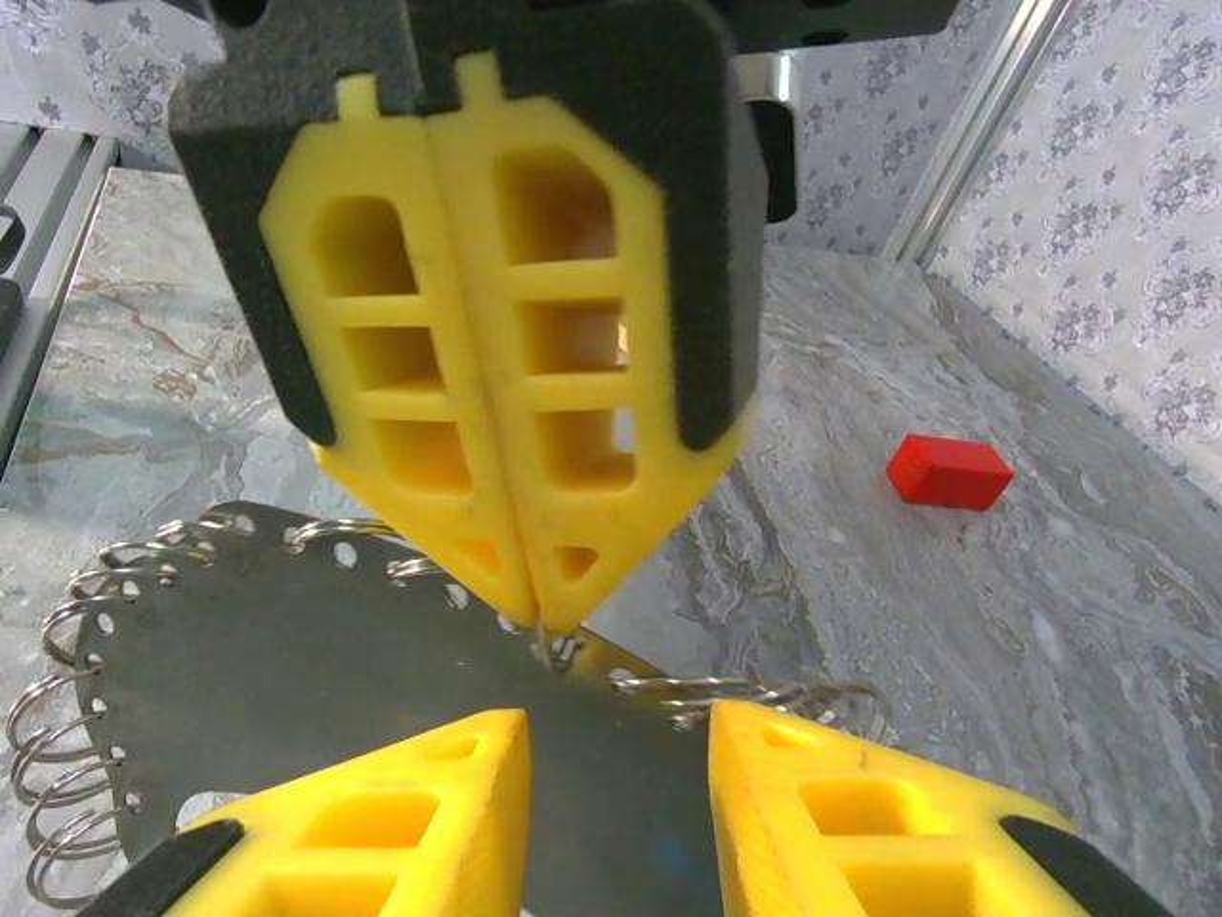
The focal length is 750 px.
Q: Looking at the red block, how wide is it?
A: Approximately 40 mm
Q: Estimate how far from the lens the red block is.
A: Approximately 420 mm
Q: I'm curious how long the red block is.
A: Approximately 69 mm
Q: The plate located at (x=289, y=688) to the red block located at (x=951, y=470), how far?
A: Approximately 379 mm
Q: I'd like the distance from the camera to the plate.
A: Approximately 138 mm
